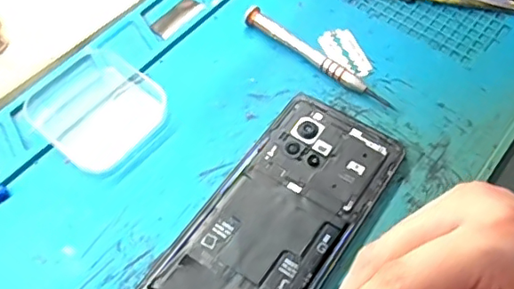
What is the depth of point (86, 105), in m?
0.328
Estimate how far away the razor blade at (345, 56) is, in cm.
36.3
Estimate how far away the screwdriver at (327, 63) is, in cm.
35.7
